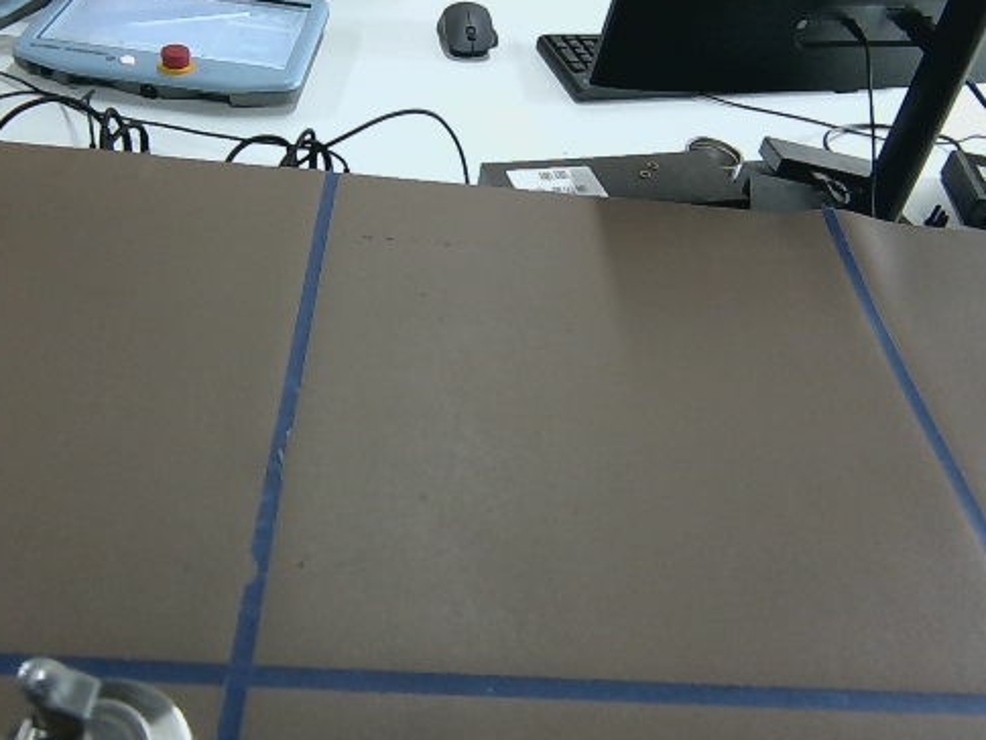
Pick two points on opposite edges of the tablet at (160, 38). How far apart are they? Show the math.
True span ≈ 29.6 cm
Edge pixels: (30, 24), (313, 55)
Span in the image = √((313 - 30)² + (55 - 24)²) = 285 px
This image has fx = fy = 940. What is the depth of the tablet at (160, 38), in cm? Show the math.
Depth = focal length · true span / span in the image = 940 · 29.6 / 285 = 97.6 cm
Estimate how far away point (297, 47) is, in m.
1.021
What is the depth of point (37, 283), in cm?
59.4
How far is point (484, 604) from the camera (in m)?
0.462
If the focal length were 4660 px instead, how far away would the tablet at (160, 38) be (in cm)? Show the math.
Depth = focal length · true span / span in the image = 4660 · 29.6 / 285 = 484.0 cm
